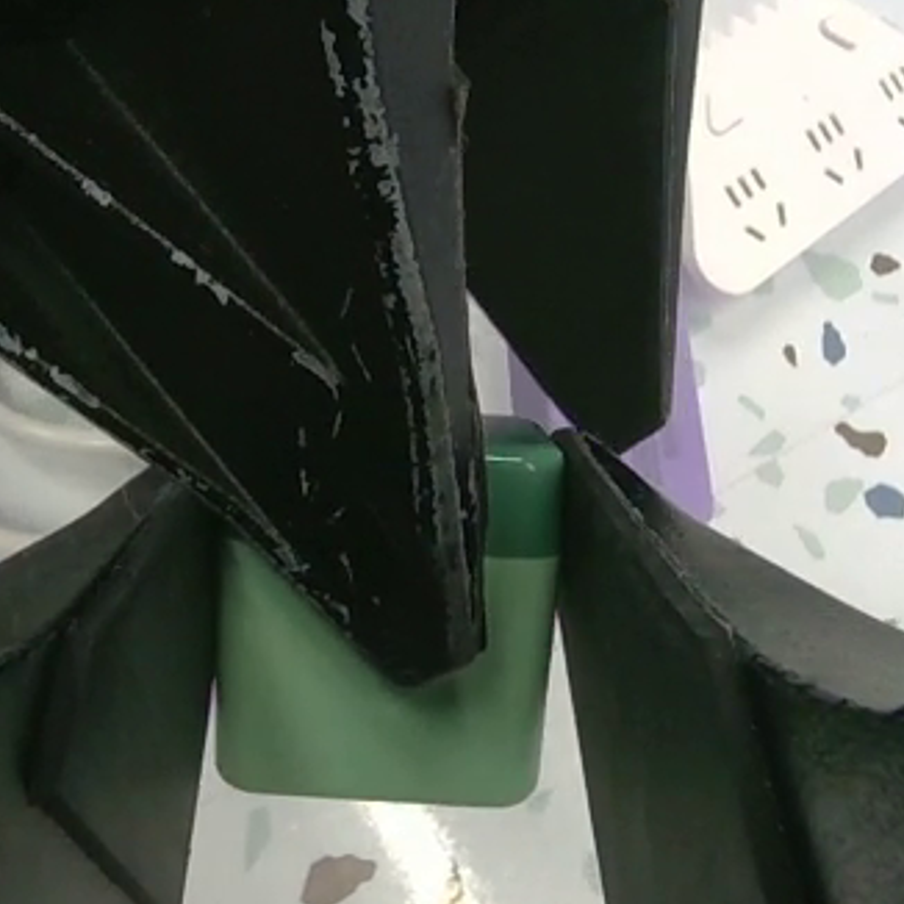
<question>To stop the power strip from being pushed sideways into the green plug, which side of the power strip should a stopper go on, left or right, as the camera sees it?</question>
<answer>left</answer>
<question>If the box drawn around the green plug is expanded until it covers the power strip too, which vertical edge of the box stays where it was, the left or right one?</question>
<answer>left</answer>
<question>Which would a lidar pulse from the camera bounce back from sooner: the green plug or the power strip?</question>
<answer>the green plug</answer>
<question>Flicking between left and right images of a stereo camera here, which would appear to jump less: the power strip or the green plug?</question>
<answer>the power strip</answer>
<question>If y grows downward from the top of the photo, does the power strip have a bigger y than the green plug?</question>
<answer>no</answer>
